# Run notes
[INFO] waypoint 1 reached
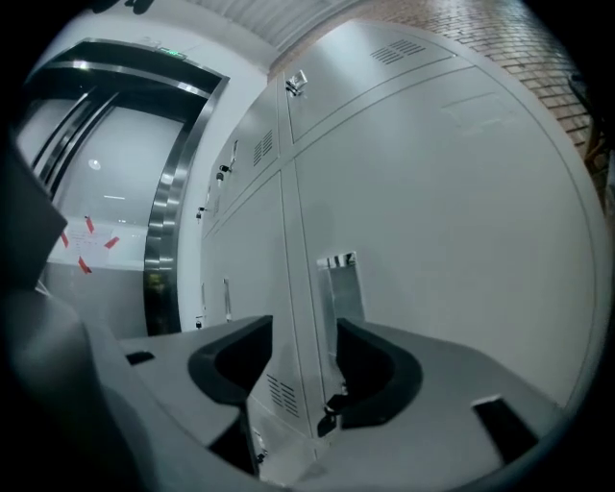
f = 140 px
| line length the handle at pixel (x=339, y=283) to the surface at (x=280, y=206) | 12.9 cm |
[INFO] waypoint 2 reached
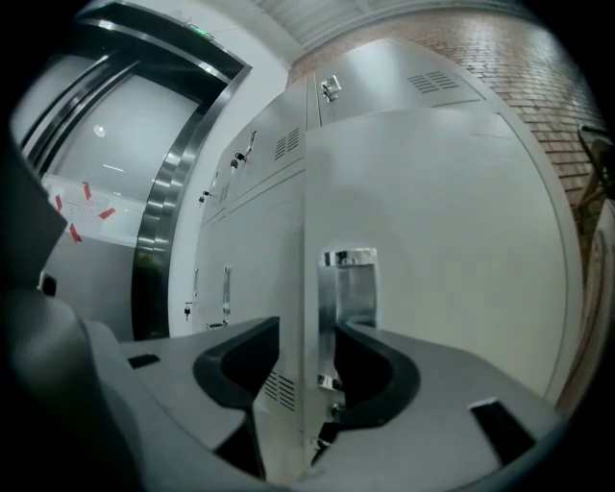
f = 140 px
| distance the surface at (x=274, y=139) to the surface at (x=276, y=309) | 36.7 cm |
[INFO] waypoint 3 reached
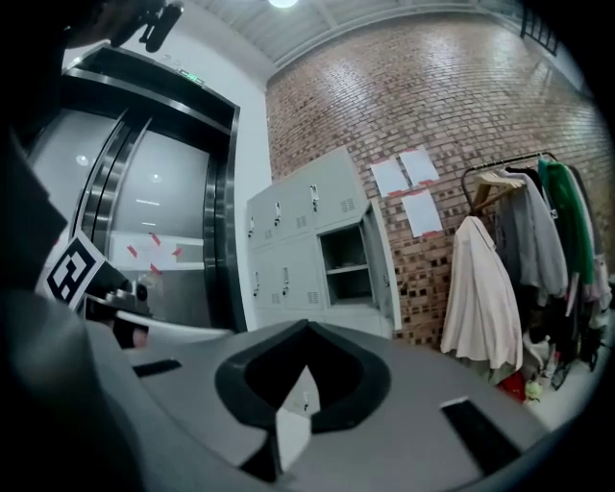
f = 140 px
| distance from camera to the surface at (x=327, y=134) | 129.0 cm |
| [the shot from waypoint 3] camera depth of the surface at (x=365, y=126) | 107.8 cm |
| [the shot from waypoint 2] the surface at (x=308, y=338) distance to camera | 15.7 cm |
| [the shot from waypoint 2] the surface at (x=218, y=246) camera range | 36.7 cm |
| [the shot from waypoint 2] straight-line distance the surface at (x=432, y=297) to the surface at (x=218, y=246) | 44.6 cm |
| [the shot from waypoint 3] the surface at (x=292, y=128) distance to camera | 157.3 cm |
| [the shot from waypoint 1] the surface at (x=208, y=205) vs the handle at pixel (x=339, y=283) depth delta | 42.8 cm |
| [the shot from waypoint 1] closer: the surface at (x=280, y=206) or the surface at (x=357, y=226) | the surface at (x=357, y=226) |
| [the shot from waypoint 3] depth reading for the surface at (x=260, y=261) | 102.2 cm |
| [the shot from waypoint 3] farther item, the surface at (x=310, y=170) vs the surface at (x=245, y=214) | the surface at (x=245, y=214) |
